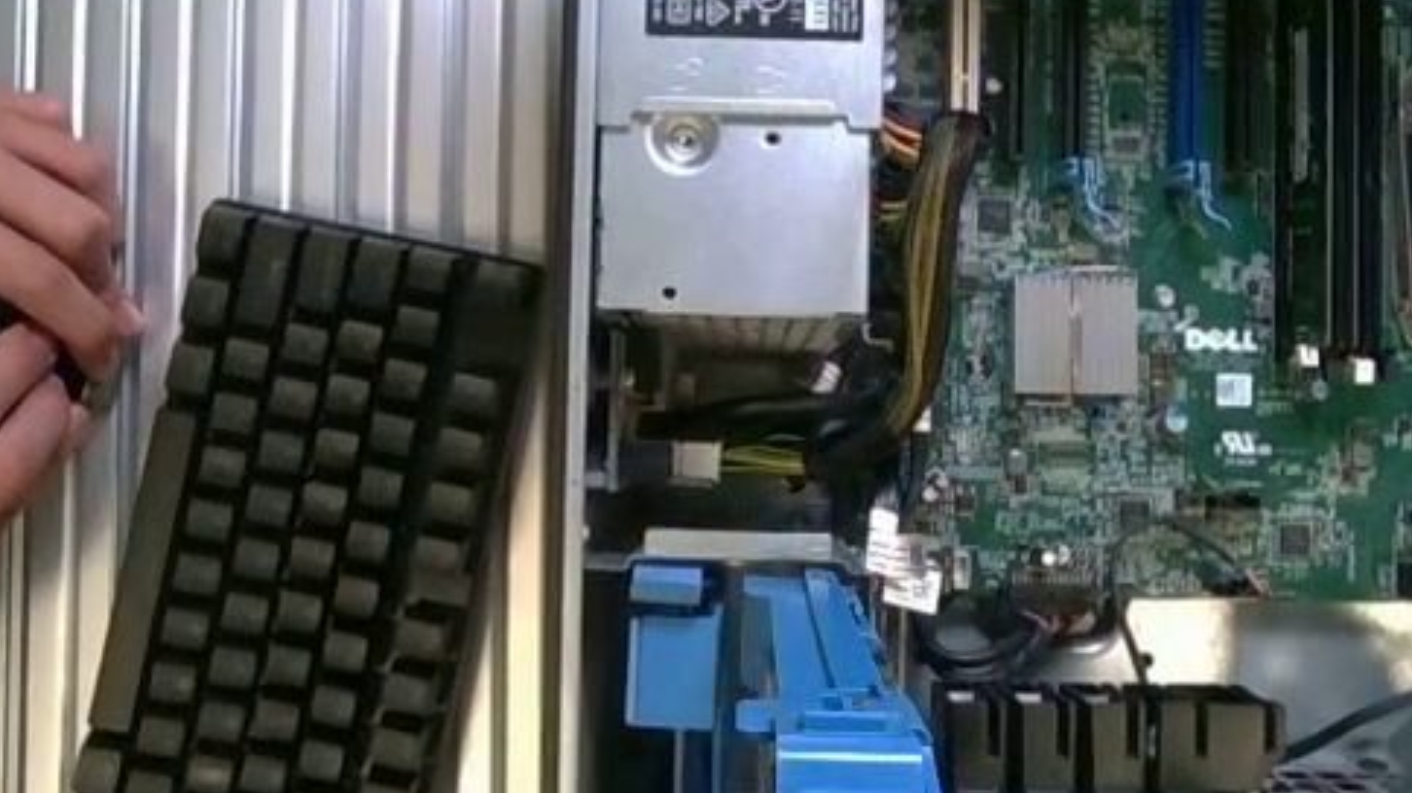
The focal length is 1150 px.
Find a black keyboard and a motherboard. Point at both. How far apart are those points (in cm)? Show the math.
Black keyboard: at (287, 657), depth ≈ 40.0 cm
Motherboard: at (1325, 281), depth ≈ 39.6 cm
Offset across the image ≈ 38.5 cm
Depth offset = 40.0 - 39.6 = 0.4 cm
Total distance = sqrt(offset across the image^2 + depth offset^2) = sqrt(38.5^2 + 0.4^2) = 38.5 cm
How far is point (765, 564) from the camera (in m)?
0.274
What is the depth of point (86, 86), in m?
0.443
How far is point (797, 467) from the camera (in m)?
0.348
